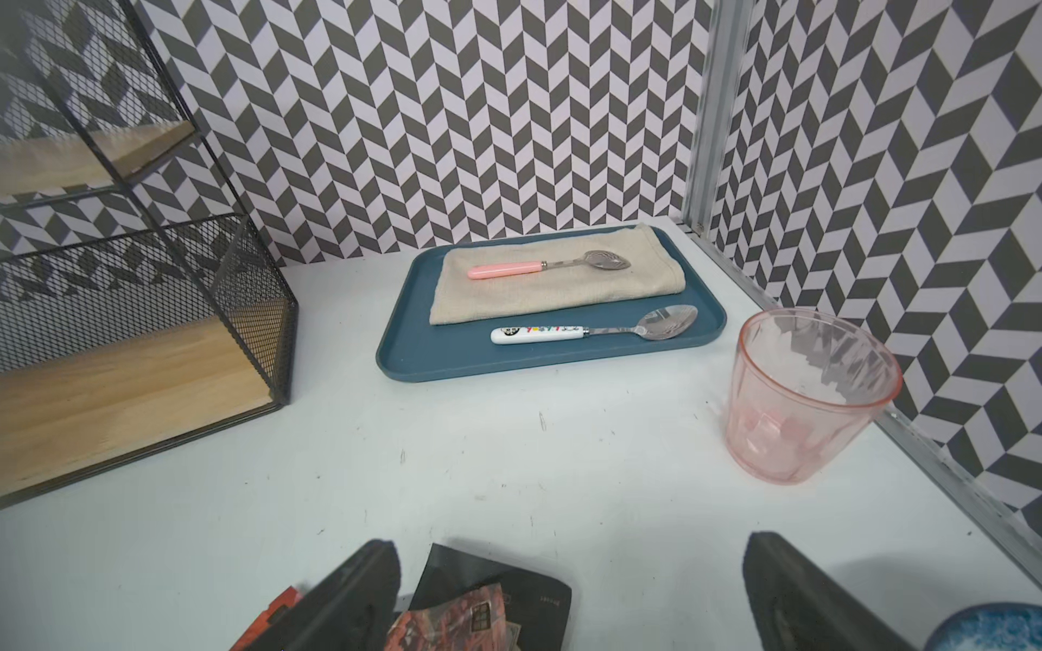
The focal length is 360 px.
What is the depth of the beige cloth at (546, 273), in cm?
38.1
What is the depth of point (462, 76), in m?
0.428
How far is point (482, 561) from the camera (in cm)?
19.0
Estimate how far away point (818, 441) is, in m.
0.185
